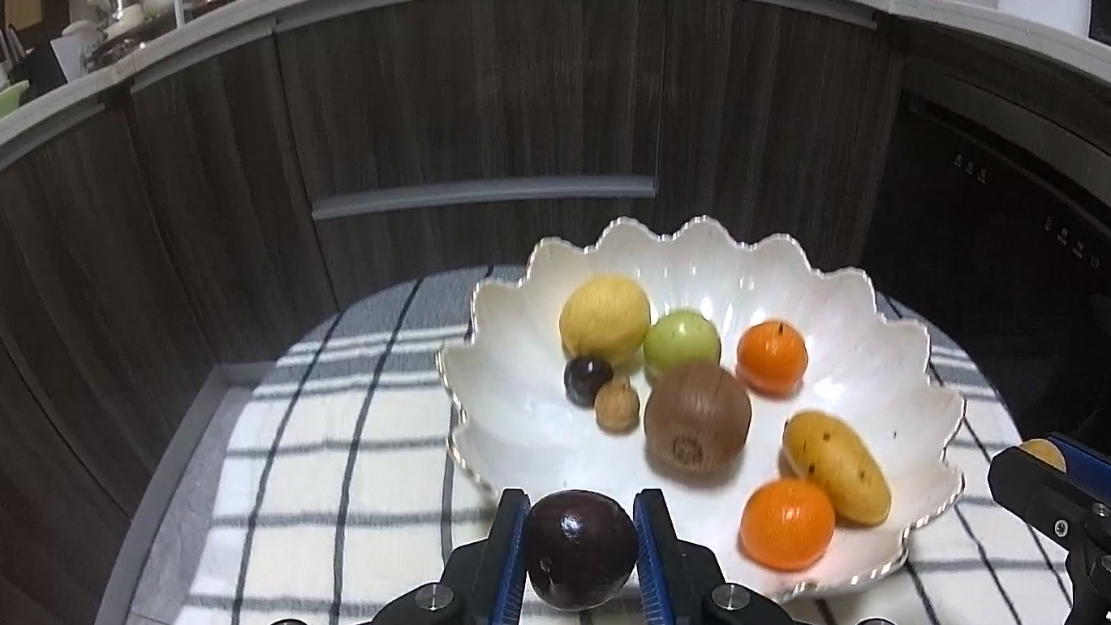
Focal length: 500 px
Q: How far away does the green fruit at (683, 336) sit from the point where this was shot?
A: ~11.3 inches.
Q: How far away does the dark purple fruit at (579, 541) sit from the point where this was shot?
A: ~4.1 inches.
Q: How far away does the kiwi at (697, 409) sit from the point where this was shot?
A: ~9.4 inches.
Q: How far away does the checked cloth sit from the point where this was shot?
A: ~9.9 inches.
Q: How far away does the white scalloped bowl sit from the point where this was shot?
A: ~10.6 inches.
